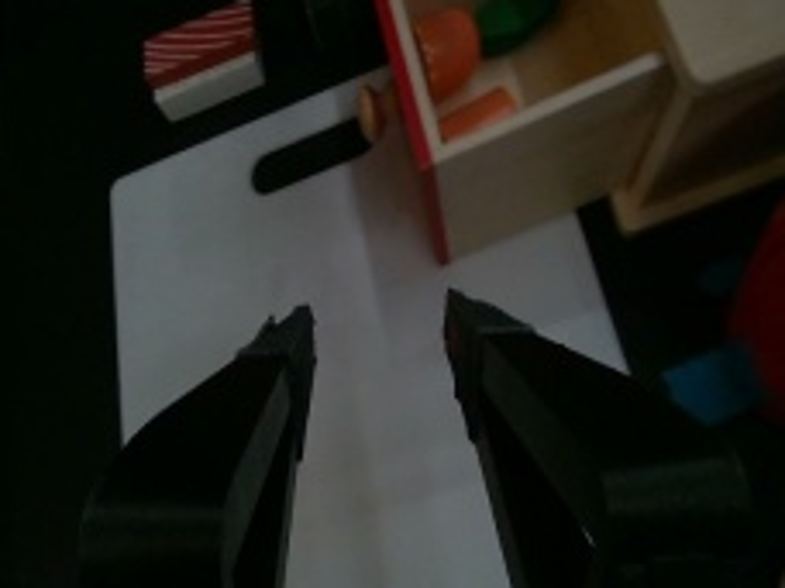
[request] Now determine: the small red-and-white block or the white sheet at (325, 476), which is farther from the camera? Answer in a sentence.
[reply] Looking at the small red-and-white block and the white sheet, the one further back is the small red-and-white block.
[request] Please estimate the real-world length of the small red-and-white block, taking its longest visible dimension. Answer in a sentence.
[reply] End to end, the small red-and-white block spans about 7.7 centimetres.
